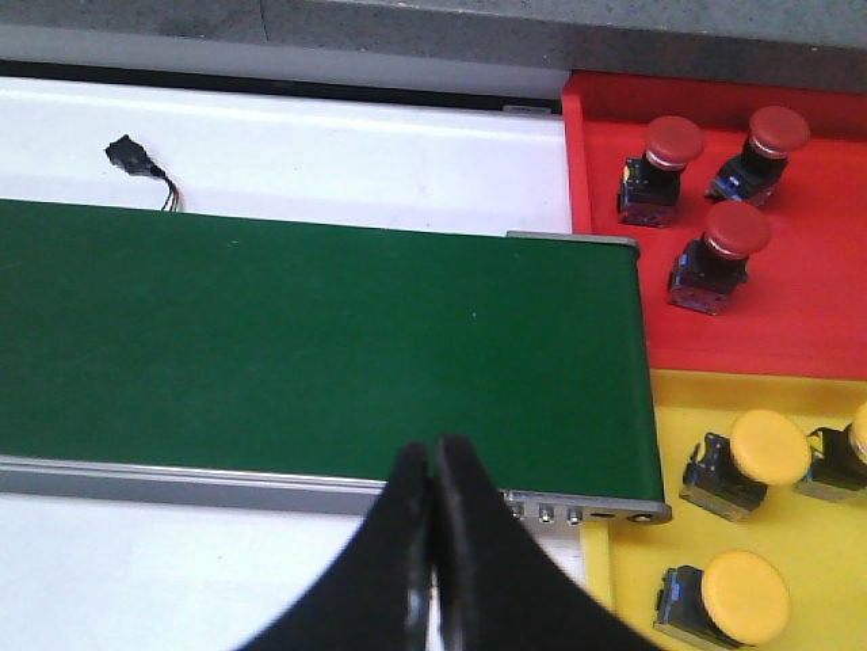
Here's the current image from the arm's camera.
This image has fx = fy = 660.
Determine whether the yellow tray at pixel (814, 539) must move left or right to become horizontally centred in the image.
Left.
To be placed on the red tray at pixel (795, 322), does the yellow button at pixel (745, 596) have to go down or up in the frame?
Up.
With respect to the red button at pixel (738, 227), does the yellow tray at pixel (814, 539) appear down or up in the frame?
Down.
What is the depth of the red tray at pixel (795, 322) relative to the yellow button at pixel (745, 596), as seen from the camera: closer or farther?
Farther.
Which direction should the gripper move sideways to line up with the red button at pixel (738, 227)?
Right.
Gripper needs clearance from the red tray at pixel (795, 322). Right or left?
Left.
